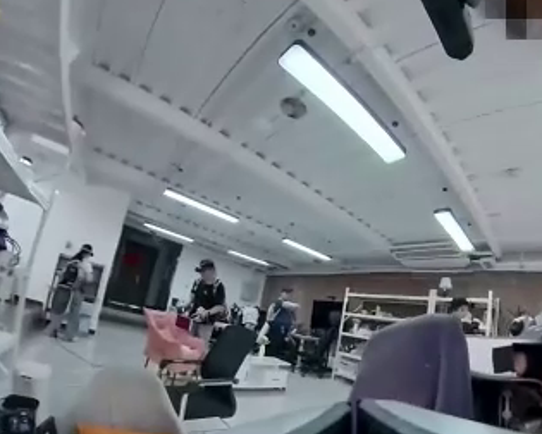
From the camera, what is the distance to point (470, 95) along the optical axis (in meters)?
1.584

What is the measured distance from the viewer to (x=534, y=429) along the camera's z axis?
0.269 feet

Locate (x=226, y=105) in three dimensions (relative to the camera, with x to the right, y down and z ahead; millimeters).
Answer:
(-477, -1123, 2719)

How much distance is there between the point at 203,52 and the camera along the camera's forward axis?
216.5 centimetres

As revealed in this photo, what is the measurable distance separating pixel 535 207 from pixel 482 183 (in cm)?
90.1

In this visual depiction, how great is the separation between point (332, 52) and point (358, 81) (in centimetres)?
32.4

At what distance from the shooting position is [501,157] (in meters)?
1.896

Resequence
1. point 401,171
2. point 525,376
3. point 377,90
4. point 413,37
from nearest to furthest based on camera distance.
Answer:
1. point 525,376
2. point 413,37
3. point 377,90
4. point 401,171

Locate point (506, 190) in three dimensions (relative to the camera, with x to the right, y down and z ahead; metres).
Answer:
(2.582, -0.449, 2.197)

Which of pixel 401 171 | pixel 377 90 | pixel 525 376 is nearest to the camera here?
pixel 525 376

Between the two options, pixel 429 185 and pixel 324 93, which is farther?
pixel 429 185

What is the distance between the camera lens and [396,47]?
156.1 cm

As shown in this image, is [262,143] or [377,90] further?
[262,143]

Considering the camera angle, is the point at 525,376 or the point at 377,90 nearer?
the point at 525,376

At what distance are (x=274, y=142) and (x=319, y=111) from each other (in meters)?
0.767

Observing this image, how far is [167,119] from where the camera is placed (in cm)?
285.1

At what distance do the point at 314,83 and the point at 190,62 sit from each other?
1277 millimetres

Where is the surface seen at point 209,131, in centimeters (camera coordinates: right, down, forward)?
(-70.9, -95.9, 305.4)

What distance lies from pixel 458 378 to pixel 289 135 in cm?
292.8

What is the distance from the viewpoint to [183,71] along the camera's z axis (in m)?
2.419

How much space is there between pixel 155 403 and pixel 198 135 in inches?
105.86

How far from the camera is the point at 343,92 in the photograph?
1.656 metres

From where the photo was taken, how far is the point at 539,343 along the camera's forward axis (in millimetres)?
105
